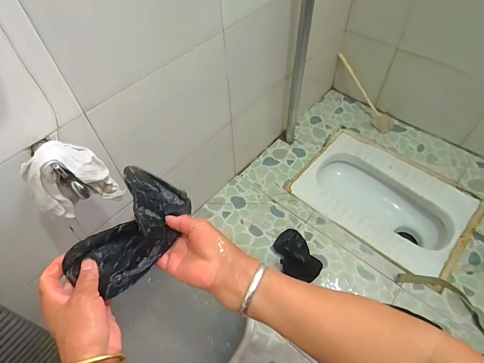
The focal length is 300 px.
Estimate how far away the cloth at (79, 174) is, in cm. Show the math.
Endpoints: (30, 190), (125, 190)
True span ~ 13.1 cm
Apparent span = 125 - 30 = 95 px
Depth = focal length * true span / apparent span = 300 * 13.1 / 95 = 41.4 cm
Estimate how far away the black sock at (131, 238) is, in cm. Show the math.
Endpoints: (151, 173), (74, 286)
True span ~ 16.6 cm
Apparent span = sqrt((151 - 74)**2 + (286 - 173)**2) = 137 px
Depth = focal length * true span / apparent span = 300 * 16.6 / 137 = 36.4 cm
